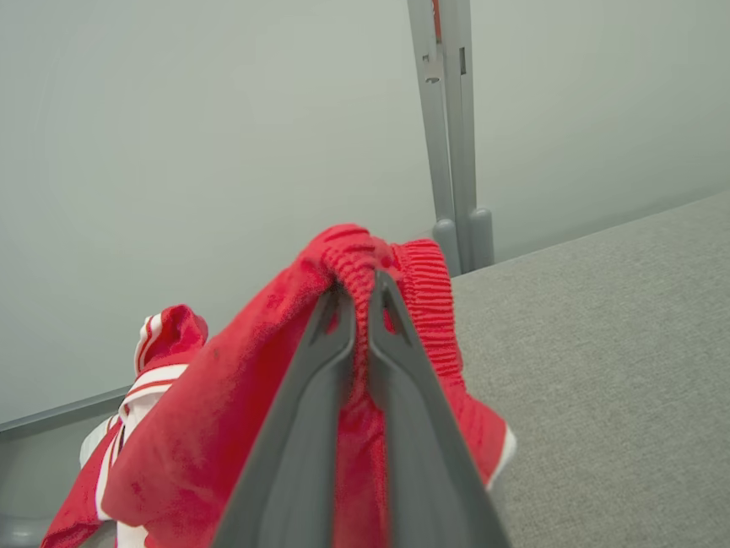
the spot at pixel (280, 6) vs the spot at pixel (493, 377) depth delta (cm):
15.2
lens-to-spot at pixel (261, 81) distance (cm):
51.3
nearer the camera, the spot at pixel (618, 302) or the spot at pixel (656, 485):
spot at pixel (656, 485)
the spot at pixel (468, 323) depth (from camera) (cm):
36.3
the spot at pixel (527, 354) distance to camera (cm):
32.5
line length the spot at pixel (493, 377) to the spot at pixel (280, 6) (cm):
46.5
